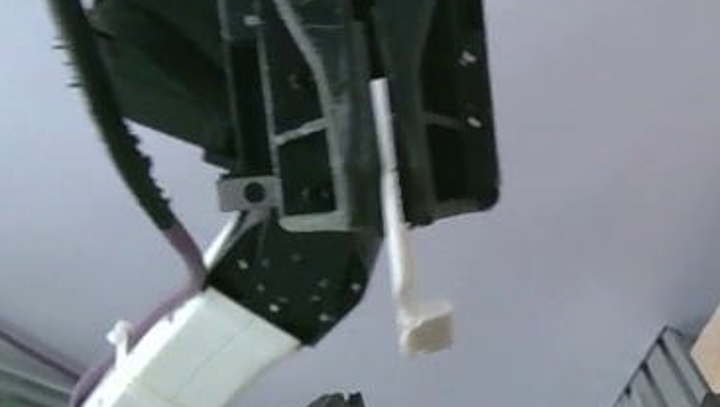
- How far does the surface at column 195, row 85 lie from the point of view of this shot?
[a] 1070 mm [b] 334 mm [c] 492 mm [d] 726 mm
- b
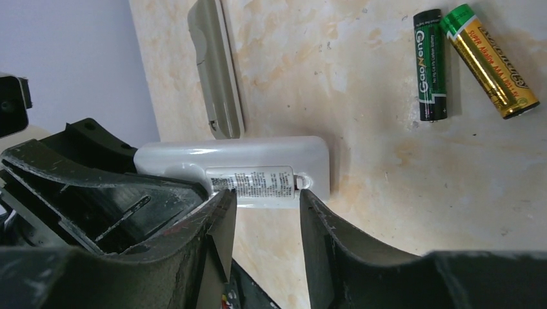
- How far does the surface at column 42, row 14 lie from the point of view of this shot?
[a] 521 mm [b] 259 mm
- a
